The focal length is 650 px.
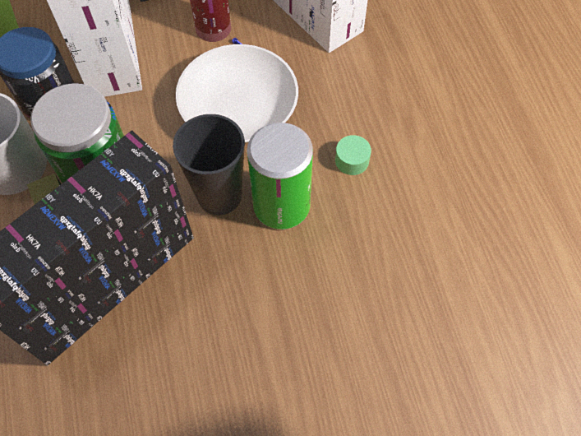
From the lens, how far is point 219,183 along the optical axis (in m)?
0.676

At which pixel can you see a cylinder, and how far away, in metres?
[352, 155], 0.762 metres

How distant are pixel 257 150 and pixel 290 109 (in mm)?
157

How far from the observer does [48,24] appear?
0.887 meters

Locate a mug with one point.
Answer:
[10,156]

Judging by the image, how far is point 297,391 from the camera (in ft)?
2.172

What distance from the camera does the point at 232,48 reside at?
82.8cm

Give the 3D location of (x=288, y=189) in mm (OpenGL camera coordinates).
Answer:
(-2, 29, -661)

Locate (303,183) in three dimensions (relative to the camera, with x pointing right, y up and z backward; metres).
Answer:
(0.013, 0.035, -0.669)

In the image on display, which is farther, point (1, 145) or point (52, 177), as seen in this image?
point (52, 177)

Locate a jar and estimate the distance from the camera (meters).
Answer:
(29, 65), 0.732 meters

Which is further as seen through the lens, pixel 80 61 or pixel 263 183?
pixel 80 61

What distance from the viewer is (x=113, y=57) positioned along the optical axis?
774 mm

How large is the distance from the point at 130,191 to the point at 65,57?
0.364 metres

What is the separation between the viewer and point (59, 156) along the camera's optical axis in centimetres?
67.3

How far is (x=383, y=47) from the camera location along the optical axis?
867 millimetres

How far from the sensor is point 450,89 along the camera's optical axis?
835 mm

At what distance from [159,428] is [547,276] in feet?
1.454

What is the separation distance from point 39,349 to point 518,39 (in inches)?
27.57
